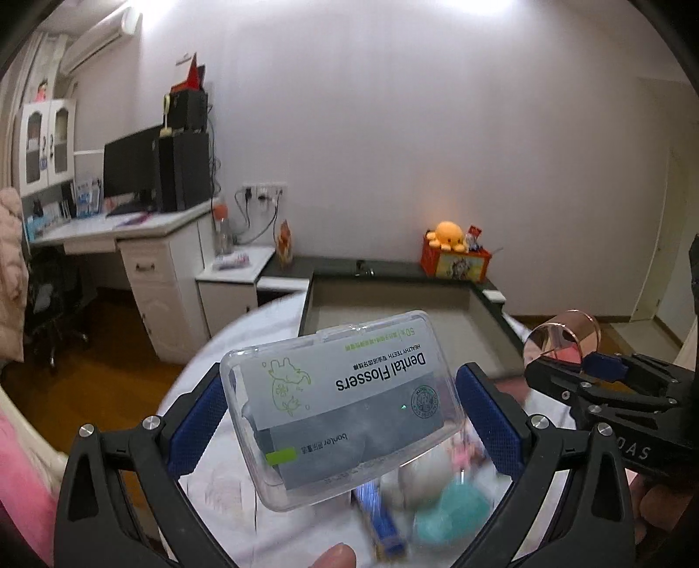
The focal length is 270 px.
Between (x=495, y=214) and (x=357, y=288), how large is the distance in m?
1.29

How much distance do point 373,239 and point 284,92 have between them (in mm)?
912

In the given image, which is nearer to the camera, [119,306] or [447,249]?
[447,249]

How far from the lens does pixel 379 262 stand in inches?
56.09

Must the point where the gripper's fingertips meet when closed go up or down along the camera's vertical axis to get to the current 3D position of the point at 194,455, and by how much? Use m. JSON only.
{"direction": "down", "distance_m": 0.021}

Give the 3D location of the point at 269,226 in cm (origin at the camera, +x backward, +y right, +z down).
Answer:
(-137.0, -39.3, -32.7)

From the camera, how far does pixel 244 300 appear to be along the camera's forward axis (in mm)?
1150

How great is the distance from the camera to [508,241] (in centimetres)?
139.3

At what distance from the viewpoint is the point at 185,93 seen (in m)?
0.80

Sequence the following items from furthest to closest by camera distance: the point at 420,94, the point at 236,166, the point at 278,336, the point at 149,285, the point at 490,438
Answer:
the point at 236,166 → the point at 420,94 → the point at 149,285 → the point at 278,336 → the point at 490,438

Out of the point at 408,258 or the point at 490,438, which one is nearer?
the point at 490,438

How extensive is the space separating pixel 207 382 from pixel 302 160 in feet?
4.36

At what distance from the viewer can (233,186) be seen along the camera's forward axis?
1277 millimetres

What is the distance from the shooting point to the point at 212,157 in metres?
1.19

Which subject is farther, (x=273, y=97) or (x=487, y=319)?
(x=273, y=97)

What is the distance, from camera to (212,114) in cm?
108.2

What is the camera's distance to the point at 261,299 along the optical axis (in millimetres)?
1162

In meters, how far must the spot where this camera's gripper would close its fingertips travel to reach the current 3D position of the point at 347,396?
0.04

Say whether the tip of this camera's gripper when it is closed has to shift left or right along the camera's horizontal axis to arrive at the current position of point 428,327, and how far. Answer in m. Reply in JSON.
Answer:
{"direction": "right", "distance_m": 0.036}

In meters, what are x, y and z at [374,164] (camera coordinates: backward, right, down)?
(-1.231, 0.153, -0.613)

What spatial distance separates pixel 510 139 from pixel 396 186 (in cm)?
74.5

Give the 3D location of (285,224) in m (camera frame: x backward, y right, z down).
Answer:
(-1.236, -0.274, -0.301)

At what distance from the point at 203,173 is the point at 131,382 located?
112.8cm

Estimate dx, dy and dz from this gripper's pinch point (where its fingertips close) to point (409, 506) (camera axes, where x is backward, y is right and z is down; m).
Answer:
(-0.028, 0.053, 0.141)

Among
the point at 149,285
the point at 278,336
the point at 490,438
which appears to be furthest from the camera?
the point at 149,285

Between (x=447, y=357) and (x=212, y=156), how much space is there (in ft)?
4.71

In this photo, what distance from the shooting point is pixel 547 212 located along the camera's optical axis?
128.6 cm
